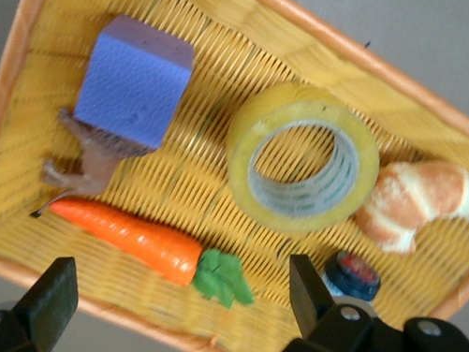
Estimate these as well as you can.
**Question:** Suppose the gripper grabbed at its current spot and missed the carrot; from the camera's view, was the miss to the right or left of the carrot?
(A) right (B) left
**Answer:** (A)

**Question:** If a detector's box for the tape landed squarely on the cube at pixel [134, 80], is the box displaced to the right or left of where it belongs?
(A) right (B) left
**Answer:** (B)

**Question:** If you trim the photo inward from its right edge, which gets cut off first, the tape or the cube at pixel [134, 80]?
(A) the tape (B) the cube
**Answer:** (A)

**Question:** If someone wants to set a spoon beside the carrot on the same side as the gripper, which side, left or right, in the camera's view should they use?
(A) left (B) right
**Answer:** (B)

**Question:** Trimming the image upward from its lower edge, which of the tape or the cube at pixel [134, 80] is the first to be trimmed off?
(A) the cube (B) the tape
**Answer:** (B)

